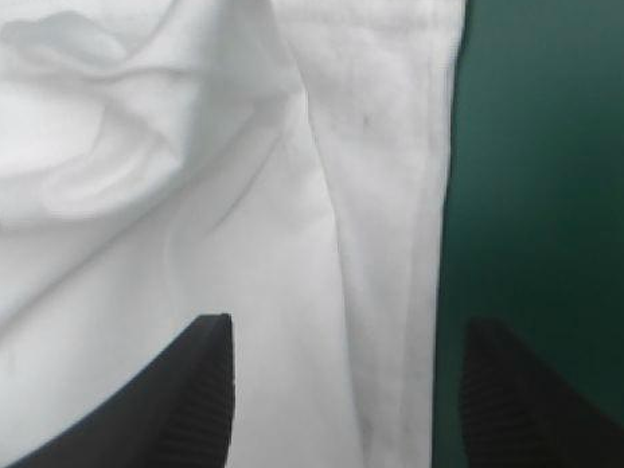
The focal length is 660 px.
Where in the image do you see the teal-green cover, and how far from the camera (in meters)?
(611, 167), 0.143 meters

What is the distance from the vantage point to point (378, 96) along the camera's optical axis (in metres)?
0.16

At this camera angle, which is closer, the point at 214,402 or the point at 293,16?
the point at 214,402

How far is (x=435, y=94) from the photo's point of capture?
156 millimetres

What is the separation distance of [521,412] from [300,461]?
10.4 centimetres

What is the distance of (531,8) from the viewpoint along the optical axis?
0.476ft

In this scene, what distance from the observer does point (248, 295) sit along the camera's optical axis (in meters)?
0.18

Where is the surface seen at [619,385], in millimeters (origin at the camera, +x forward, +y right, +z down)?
(150, 69, 34)

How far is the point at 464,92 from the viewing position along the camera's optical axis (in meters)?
0.15

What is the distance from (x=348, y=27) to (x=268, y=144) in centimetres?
3.7

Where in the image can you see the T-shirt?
[114, 195]

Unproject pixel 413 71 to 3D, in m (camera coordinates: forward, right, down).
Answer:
(0.158, 0.025, -0.039)

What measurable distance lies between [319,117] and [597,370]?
90 mm

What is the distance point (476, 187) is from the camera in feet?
0.51

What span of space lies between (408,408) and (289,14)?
106 millimetres

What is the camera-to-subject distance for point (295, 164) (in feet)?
0.58

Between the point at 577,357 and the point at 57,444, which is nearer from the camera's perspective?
the point at 57,444

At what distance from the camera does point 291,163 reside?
0.18 metres

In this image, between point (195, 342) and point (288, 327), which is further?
point (288, 327)
